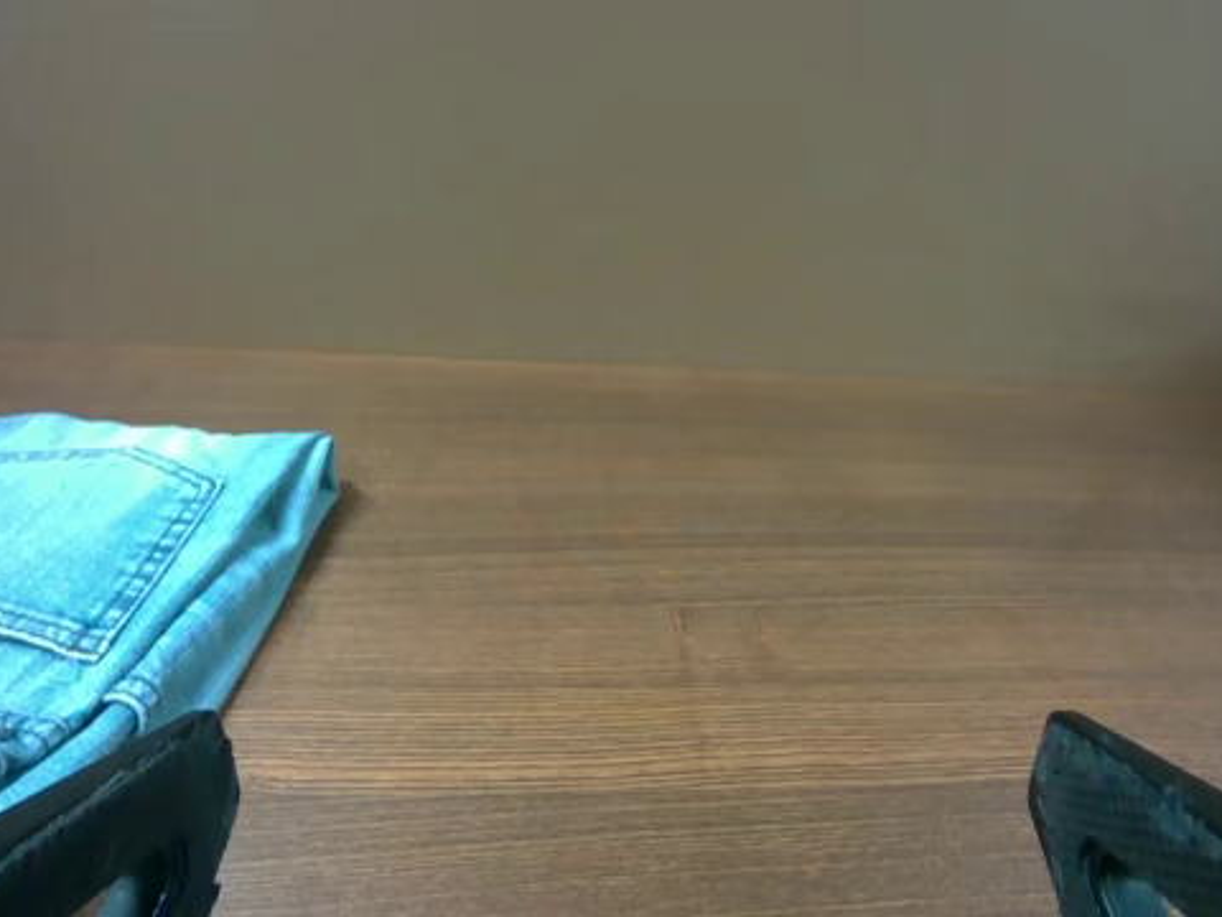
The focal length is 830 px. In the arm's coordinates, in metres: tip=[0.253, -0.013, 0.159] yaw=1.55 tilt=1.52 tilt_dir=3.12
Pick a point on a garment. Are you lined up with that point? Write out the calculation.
Garment: pixel (64, 551)
Going straight down, the gripper lands: below the image
Gap right in the image ≈ -0.219 m
Gap up in the image ≈ 0.200 m
Image right, in the arm's axes = (cos(yaw), sin(yaw)) = (cos(1.55), sin(1.55)) = (0.021, 1.000)
Image up, in the arm's axes = (-sin(yaw), cos(yaw)) = (-1.000, 0.021)
Move = gap right * image right + gap up * image up = -0.219 * (0.021, 1.000) + 0.200 * (-1.000, 0.021) = (-0.205, -0.215) m
New position = tip + move = (0.253, -0.013) + (-0.205, -0.215) = (0.048, -0.228) m
Length of the move = sqrt((-0.205)^2 + (-0.215)^2) = 0.297 m
Lined up (within 0.02 m)? 0.297 >= 0.02, so no
